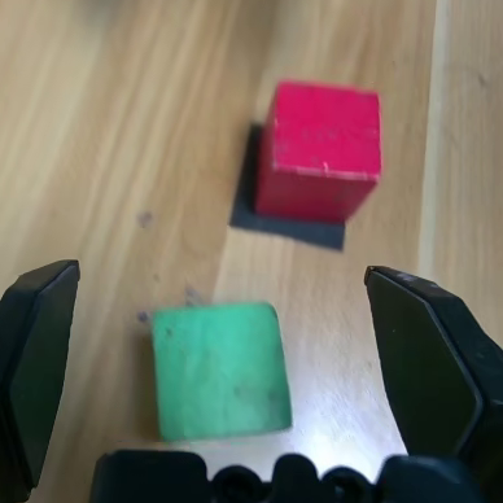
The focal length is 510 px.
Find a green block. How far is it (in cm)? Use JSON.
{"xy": [219, 371], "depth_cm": 15.4}
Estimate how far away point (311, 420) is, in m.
0.187
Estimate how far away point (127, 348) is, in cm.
19.6
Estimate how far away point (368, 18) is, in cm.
26.1
